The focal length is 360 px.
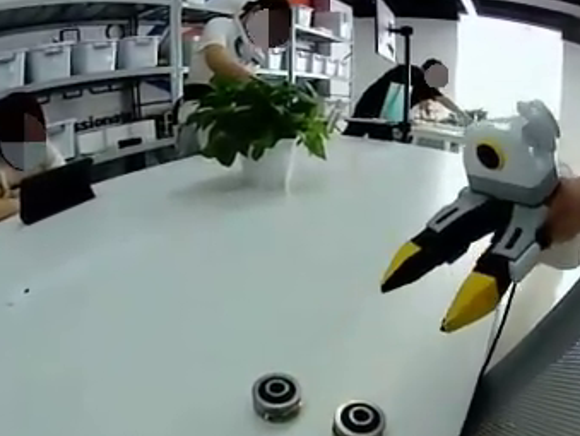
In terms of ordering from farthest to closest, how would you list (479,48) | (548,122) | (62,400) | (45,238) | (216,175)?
1. (479,48)
2. (216,175)
3. (45,238)
4. (62,400)
5. (548,122)

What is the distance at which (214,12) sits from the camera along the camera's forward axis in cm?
268.9

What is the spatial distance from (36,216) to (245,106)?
60.9cm

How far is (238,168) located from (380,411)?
101.7 centimetres

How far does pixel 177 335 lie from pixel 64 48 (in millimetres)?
2215

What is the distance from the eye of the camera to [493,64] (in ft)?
14.50

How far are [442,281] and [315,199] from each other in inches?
16.61

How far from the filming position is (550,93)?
402.1cm

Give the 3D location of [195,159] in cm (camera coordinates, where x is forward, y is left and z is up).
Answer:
(137.1, 36.3, 23.5)

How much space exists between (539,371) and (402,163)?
1.17 meters

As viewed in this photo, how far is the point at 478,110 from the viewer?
140.71 inches

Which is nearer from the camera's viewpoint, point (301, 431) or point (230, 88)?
point (301, 431)

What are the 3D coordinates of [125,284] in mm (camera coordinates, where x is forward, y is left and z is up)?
(479, 238, -88)

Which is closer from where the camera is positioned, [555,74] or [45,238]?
[45,238]

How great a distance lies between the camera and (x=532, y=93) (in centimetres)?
417.3

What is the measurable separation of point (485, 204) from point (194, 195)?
2.428 ft

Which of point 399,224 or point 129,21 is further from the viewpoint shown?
point 129,21

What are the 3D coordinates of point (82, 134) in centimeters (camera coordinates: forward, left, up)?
(223.6, 145.0, 66.1)

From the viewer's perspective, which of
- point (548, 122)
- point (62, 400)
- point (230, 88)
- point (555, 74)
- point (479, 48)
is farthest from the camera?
point (479, 48)

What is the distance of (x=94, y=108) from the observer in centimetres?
256.6

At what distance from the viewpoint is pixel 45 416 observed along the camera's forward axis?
0.804 feet

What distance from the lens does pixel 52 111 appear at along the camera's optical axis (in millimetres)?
2258

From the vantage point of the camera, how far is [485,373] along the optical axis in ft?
1.02
